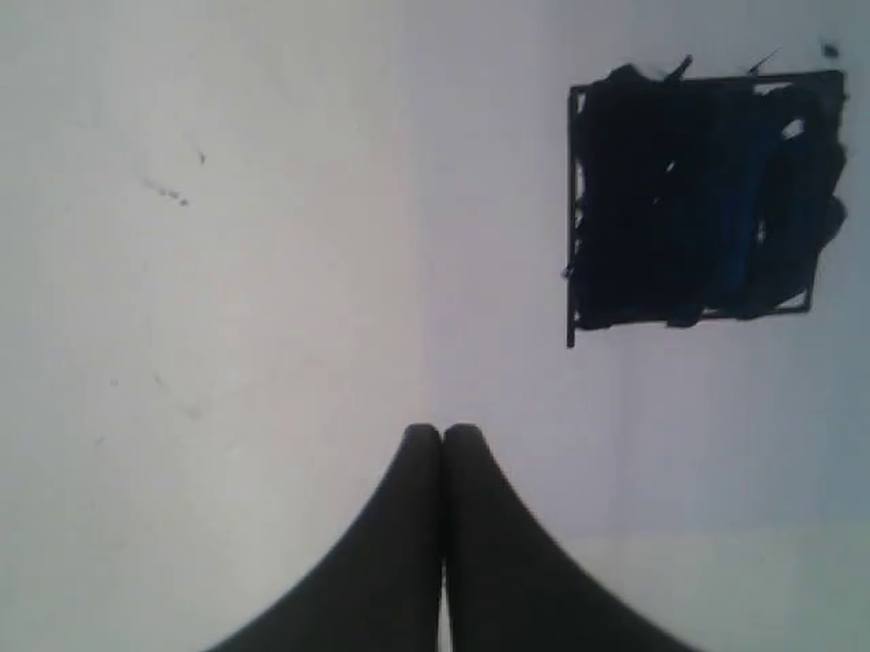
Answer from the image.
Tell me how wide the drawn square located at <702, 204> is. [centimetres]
Around 8.8 centimetres.

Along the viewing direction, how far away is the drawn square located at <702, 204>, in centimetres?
Around 21.4 centimetres.

